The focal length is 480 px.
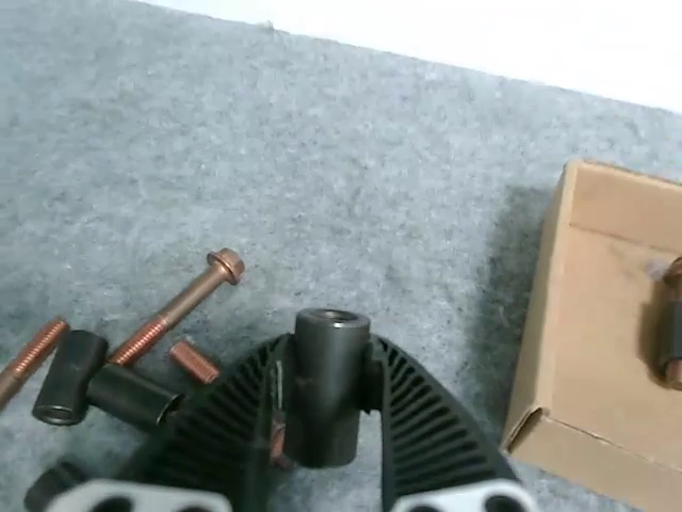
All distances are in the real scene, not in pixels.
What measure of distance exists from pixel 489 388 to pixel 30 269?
8.64 inches

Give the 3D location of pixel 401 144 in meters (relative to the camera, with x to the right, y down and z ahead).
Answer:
(0.032, -0.075, 0.321)

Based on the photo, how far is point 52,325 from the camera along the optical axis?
20.6cm

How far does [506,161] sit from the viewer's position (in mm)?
315

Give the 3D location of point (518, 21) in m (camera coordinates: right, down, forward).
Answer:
(0.125, -0.177, 0.365)

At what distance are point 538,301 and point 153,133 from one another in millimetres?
254

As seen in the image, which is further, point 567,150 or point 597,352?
point 567,150

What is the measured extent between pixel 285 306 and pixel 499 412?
0.339ft

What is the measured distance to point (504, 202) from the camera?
0.287 meters

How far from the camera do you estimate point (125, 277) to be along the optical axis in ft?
0.758

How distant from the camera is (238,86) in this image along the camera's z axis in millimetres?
358

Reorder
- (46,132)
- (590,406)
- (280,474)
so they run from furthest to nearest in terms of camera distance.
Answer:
(46,132) > (590,406) > (280,474)

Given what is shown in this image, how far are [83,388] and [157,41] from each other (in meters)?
0.317

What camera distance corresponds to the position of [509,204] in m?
0.285

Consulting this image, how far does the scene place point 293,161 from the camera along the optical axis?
0.301 metres

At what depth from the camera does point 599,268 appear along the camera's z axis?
0.252m

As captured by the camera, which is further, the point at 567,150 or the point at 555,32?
the point at 555,32

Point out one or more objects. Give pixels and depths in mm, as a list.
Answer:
- upright sleeve (330,336): 116 mm
